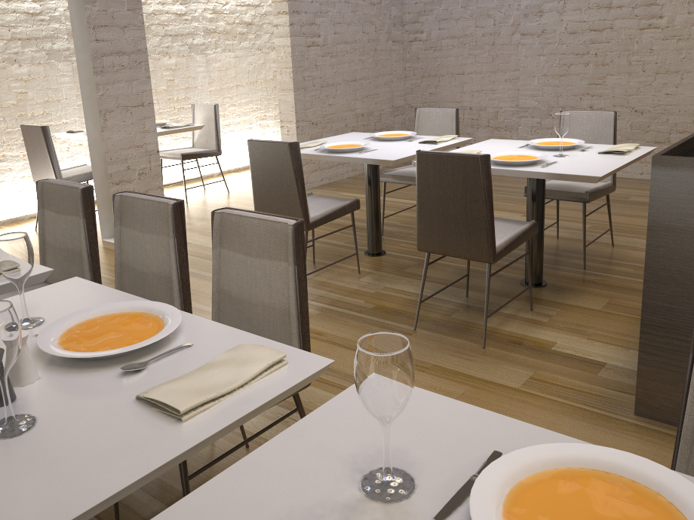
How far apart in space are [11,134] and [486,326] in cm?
473

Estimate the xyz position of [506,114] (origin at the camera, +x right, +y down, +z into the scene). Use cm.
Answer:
(173, -157, 720)

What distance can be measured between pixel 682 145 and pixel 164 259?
195 cm

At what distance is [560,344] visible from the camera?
3154 millimetres

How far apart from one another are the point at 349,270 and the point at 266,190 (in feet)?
2.71

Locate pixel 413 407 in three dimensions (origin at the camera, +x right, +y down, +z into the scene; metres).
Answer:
(0.12, 0.26, 1.22)

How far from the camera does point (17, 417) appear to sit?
1.23m

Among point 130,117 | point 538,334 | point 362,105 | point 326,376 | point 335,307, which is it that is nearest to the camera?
point 326,376

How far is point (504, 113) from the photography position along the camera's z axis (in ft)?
23.7

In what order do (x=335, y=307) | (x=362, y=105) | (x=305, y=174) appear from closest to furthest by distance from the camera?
(x=335, y=307)
(x=305, y=174)
(x=362, y=105)

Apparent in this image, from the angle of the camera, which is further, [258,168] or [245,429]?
[258,168]

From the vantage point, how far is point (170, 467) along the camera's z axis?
3.70 feet

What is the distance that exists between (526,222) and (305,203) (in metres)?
1.19

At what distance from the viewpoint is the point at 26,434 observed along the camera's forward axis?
118 cm

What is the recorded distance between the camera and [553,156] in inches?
142

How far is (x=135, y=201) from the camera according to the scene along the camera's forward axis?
240cm

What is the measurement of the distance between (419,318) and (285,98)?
368cm

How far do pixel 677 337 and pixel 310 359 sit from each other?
1.57m

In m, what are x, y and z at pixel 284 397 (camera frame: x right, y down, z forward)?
(-0.12, 0.27, 1.33)

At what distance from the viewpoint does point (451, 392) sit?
9.12 ft

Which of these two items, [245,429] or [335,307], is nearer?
[245,429]

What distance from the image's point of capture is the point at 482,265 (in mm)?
4273

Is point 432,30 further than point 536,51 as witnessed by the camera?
Yes
